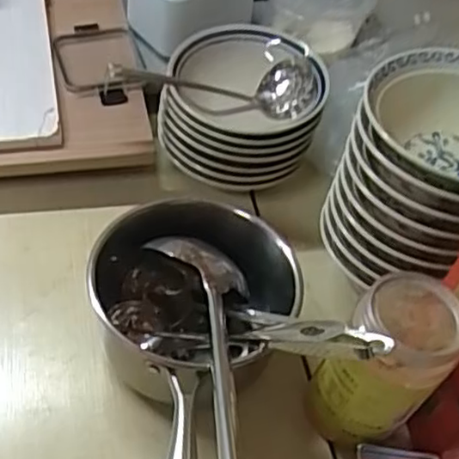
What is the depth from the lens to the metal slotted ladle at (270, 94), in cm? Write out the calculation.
Edge pixels: (106, 84), (315, 76)
Actual size across the line of sight ≈ 23.7 cm
Apparent size = √((315 − 106)² + (84 − 76)²) = 209 px
Focal length ≈ 670 px
Distance from the camera = focal length × actual size ÷ apparent size = 670 × 23.7 ÷ 209 = 76.0 cm
